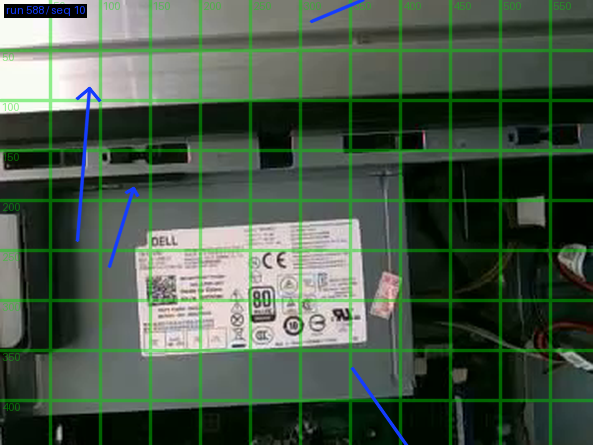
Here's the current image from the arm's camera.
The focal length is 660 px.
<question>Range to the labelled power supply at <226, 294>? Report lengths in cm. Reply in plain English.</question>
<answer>Along the camera's viewing axis, the labelled power supply at <226, 294> is 22.2 centimeters out.</answer>
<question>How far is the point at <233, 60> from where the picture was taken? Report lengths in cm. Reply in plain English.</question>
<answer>The distance between the lens and the point at <233, 60> is 38.0 centimeters.</answer>
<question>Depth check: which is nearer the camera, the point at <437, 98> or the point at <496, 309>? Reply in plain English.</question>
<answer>Between the point at <496, 309> and the point at <437, 98>, the nearer to the camera turns out to be the point at <437, 98>.</answer>
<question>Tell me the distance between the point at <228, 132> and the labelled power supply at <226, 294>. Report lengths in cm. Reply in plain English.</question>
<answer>The point at <228, 132> and the labelled power supply at <226, 294> sit about 5.5 centimeters from each other.</answer>
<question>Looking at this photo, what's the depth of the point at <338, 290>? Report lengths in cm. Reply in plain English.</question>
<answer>The distance between the lens and the point at <338, 290> is 22.6 centimeters.</answer>
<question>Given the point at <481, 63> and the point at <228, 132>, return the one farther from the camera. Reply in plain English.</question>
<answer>Measured from the camera, the farther of the point at <481, 63> and the point at <228, 132> is the point at <481, 63>.</answer>
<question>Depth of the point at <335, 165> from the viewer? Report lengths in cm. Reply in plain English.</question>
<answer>The point at <335, 165> sits 21.8 centimeters from the camera.</answer>
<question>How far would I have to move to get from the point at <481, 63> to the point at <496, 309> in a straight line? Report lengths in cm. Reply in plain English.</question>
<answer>The estimated distance from the point at <496, 309> to the point at <481, 63> is 14.4 centimeters.</answer>
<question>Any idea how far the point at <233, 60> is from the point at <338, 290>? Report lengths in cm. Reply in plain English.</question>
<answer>The point at <338, 290> lies at a distance from the point at <233, 60> of about 20.1 centimeters.</answer>
